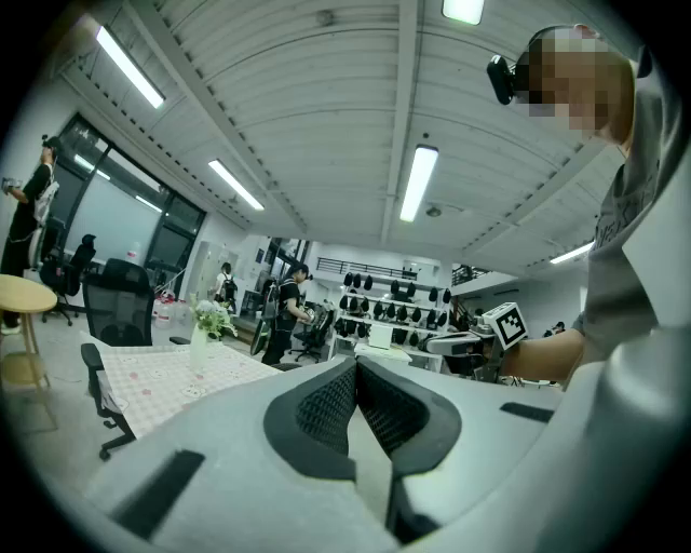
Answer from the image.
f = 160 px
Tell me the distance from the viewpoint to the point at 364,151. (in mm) roughly 1642 mm
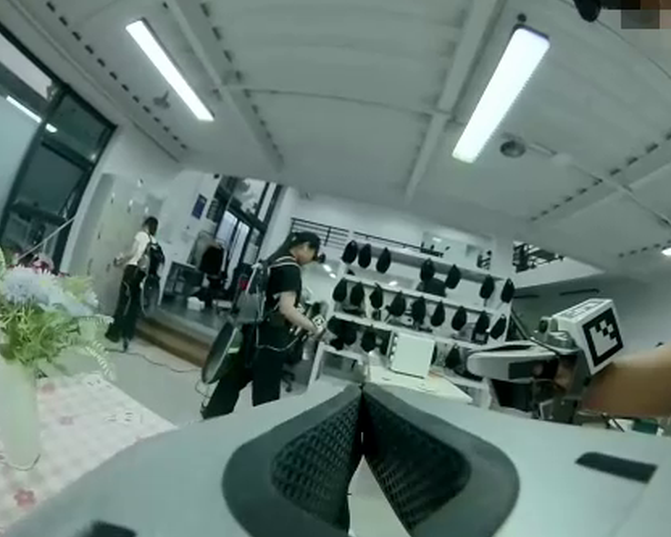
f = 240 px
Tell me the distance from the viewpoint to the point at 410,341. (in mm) roughly 1562 mm
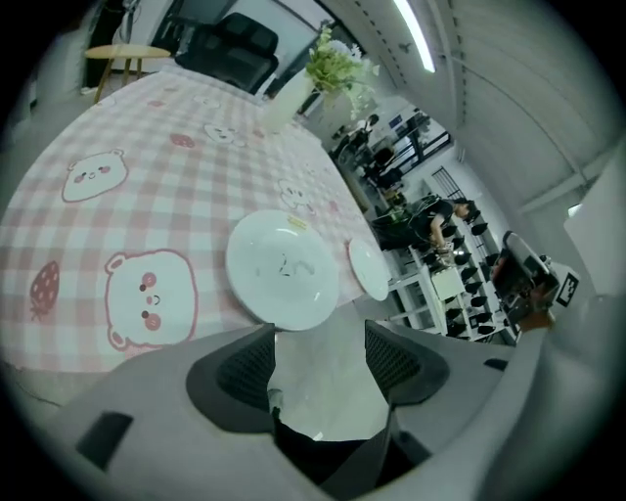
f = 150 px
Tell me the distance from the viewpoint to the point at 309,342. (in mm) roughly 949 mm
